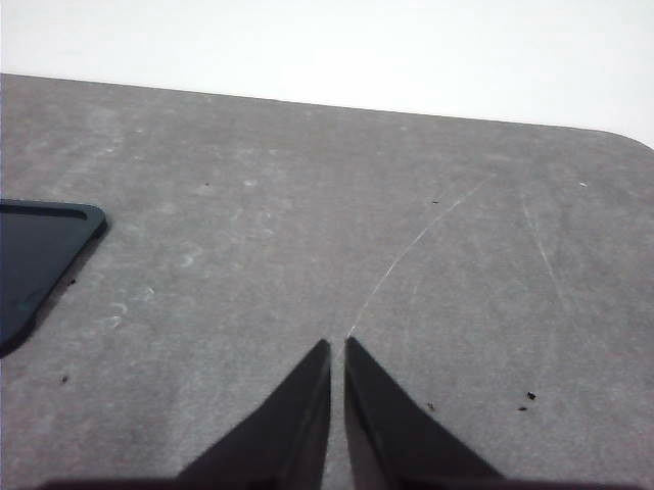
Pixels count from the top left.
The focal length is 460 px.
Operator: Compare point (612, 300) with point (226, 72): which one is closer to the camera?
Robot: point (612, 300)
Operator: Tell me whether point (417, 469) is closer to the camera than point (424, 392).
Robot: yes
Operator: Could you estimate how far point (368, 321) is from the camera in centimeters?
Robot: roughly 30.9 centimeters
Operator: What distance is point (558, 38) from the camera at in centimeters?
Robot: roughly 66.8 centimeters
Operator: Give the depth of point (34, 216) relative to the camera. I need it in centimeters.
Robot: roughly 35.9 centimeters
